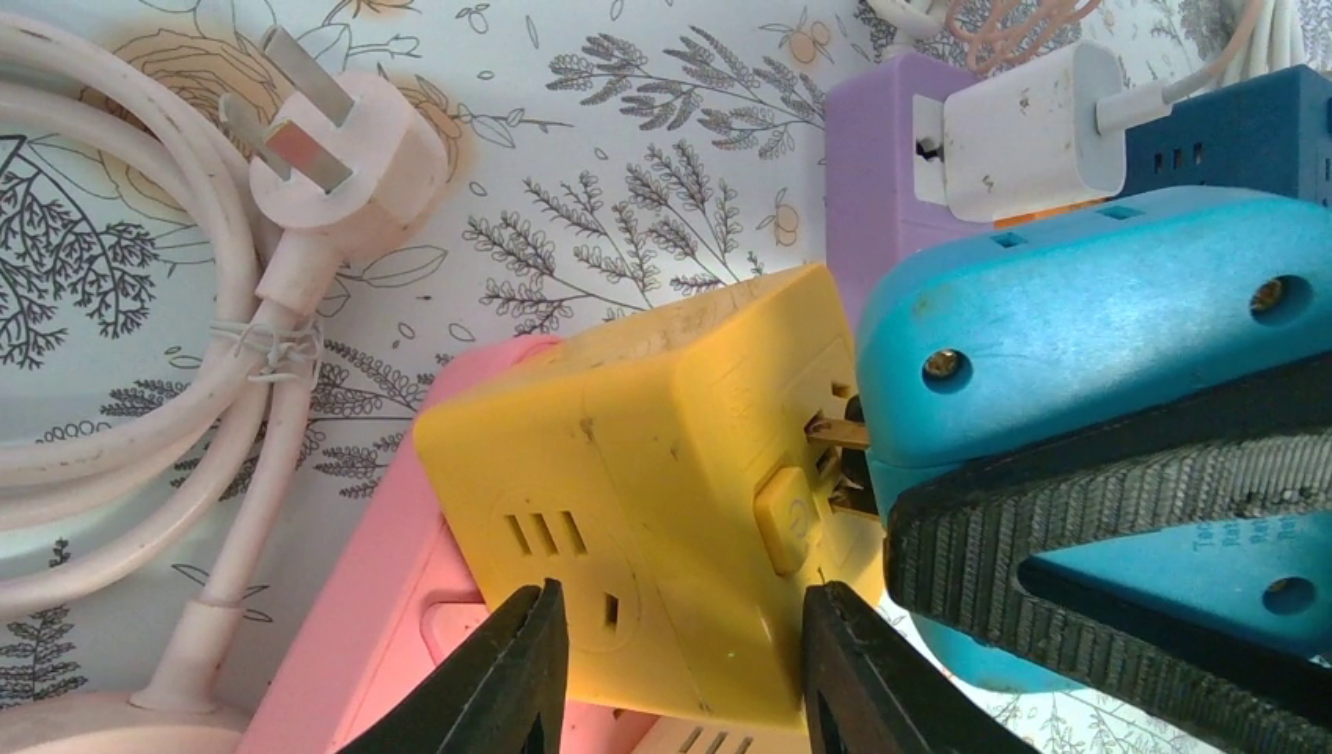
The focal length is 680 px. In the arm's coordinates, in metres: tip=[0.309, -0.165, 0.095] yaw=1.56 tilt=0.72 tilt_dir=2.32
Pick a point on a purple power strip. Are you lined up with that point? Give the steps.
Purple power strip: pixel (885, 223)
Where the gripper would land if it went straight down: (672, 616)
Gap right in the picture ≈ 0.117 m
Gap up in the picture ≈ 0.084 m
Picture right, in the arm's axes = (cos(yaw), sin(yaw)) = (cos(1.56), sin(1.56)) = (0.011, 1.000)
Picture up, in the arm's axes = (-sin(yaw), cos(yaw)) = (-1.000, 0.011)
Move = gap right × picture right + gap up × picture up = 0.117 × (0.011, 1.000) + 0.084 × (-1.000, 0.011) = (-0.083, 0.118) m
Goal = tip + move = (0.309, -0.165) + (-0.083, 0.118) = (0.226, -0.047) m
Length of the move = √((-0.083)² + 0.118²) = 0.144 m
Lined up (within 0.02 m)? 0.144 ≥ 0.02, so no
